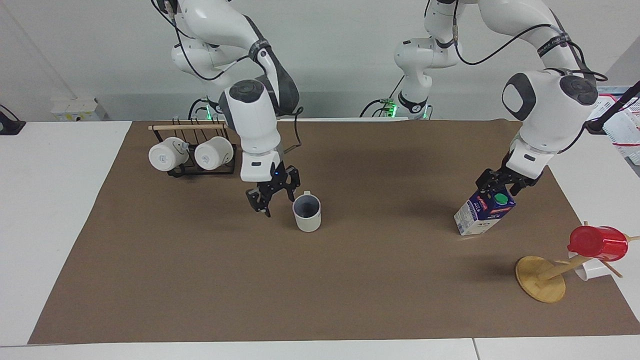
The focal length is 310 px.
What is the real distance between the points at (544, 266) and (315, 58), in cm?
140.5
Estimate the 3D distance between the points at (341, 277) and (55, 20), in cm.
179.1
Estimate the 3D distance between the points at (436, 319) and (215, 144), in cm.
81.1
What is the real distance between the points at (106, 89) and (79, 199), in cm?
109.2
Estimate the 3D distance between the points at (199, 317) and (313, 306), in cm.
30.2
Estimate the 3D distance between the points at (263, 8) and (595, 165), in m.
1.551
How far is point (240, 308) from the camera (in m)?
0.823
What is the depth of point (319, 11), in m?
1.500
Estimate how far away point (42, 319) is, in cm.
79.6
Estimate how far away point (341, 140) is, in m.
1.188
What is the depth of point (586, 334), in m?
0.807
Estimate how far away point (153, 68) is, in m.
1.712
